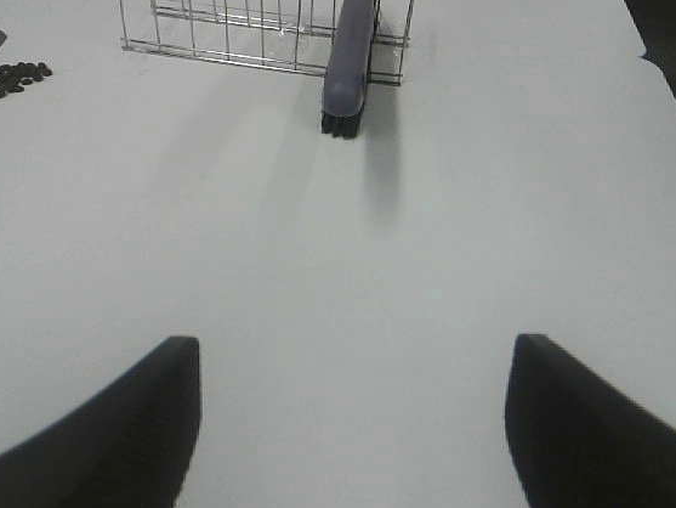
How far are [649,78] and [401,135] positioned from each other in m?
0.317

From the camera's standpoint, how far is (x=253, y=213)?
499mm

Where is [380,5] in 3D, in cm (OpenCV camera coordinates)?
(5.3, -30.8, 73.9)

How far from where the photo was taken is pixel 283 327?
0.429 meters

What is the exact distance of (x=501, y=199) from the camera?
0.528 meters

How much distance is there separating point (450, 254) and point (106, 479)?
423mm

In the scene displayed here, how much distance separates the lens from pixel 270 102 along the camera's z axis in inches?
23.64

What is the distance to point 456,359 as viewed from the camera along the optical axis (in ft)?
1.382

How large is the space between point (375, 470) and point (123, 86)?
0.440 meters

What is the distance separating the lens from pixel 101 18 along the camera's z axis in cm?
67.8

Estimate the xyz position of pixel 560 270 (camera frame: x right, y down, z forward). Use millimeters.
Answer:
(176, 13, 479)

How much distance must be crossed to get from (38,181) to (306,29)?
34.4cm

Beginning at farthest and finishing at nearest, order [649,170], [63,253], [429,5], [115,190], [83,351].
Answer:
1. [429,5]
2. [649,170]
3. [115,190]
4. [63,253]
5. [83,351]

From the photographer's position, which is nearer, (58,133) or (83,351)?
(83,351)

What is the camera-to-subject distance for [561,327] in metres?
0.443

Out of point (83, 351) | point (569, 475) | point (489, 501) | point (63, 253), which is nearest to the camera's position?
point (569, 475)

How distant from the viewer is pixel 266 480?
0.362 metres

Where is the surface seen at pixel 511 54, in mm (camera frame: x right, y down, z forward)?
(200, -231, 687)

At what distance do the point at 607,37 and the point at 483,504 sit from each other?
1.976ft

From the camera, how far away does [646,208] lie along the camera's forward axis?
1.747 ft

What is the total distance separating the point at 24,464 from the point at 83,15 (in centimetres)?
71.6

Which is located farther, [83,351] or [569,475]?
[83,351]

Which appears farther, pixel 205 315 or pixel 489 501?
pixel 205 315
